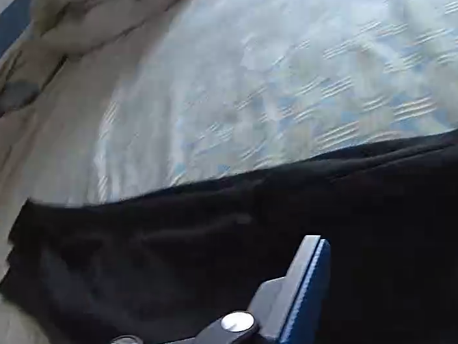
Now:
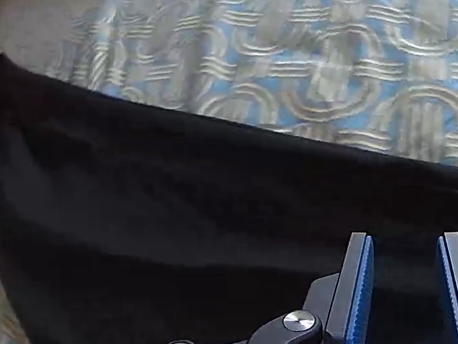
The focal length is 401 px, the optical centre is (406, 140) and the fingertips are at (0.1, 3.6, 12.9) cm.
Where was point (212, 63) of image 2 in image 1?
[174, 155]
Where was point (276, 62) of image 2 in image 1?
[212, 137]
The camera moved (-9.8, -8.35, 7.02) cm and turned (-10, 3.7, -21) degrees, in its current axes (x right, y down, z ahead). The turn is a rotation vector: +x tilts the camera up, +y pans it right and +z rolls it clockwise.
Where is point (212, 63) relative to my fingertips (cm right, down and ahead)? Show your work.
Same point in image 1: (174, 155)
Lens distortion: too large to triangulate
Depth ≈ 28.3 cm
Right of the camera ≈ -15.1 cm
Down from the camera ≈ -6.0 cm
From the fingertips = (right, down, depth) - fingertips = (-15.1, -6.0, 28.3) - (0.1, 3.6, 12.9) = (-15.2, -9.6, 15.4) cm
Is that point where the fingertips would close? no
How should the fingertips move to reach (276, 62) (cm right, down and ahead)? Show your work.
Same point in image 1: (212, 137)
Lens distortion: too large to triangulate
Depth ≈ 28.1 cm
Right of the camera ≈ -9.5 cm
Down from the camera ≈ -5.7 cm
From the fingertips = (right, down, depth) - fingertips = (-9.5, -5.7, 28.1) - (0.1, 3.6, 12.9) = (-9.6, -9.3, 15.2) cm
Is that point where the fingertips would close? no
